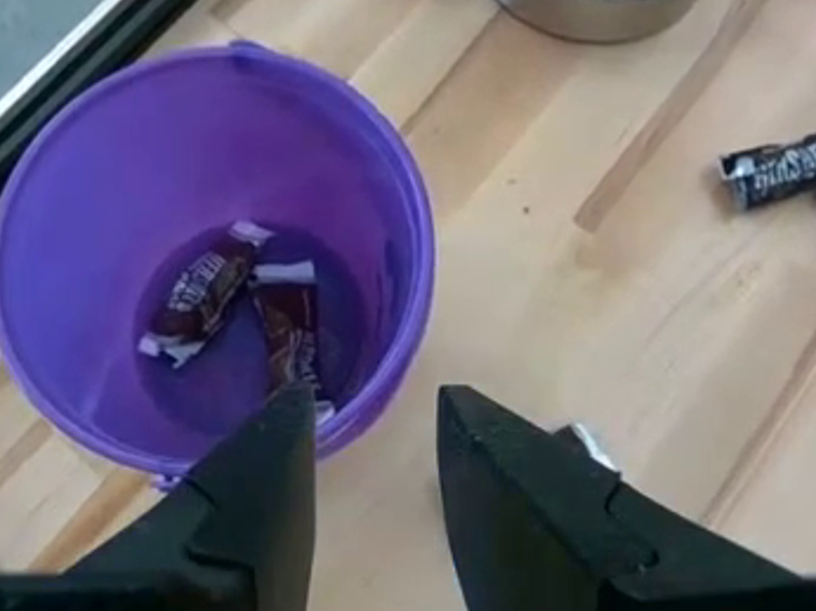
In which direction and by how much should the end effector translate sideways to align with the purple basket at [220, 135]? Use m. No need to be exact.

Just about 0.05m to the left.

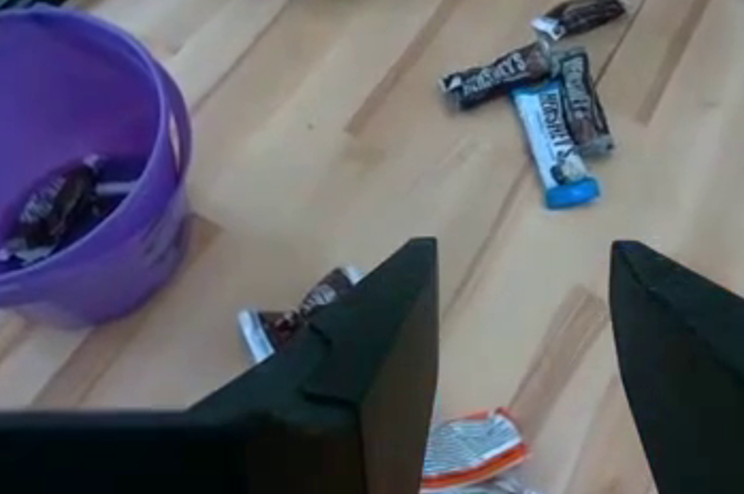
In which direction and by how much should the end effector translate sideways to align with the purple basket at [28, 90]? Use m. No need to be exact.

Just about 0.25m to the left.

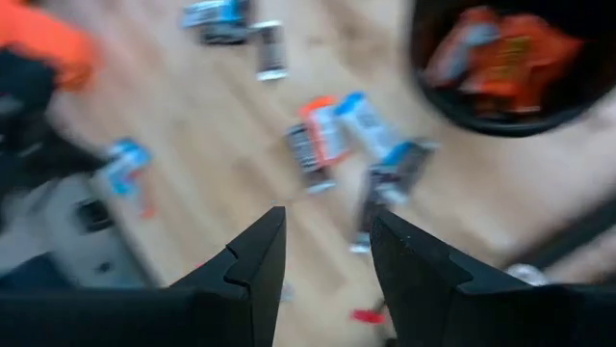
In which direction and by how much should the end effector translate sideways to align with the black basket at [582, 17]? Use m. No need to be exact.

Just about 0.22m to the right.

